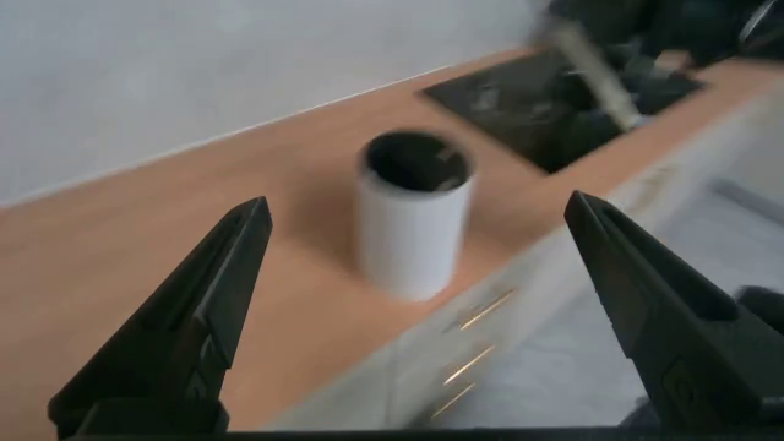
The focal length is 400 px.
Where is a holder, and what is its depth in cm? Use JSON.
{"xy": [414, 245], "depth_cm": 48.9}
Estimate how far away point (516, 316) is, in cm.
102.5
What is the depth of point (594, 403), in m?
1.285
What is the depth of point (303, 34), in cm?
84.9
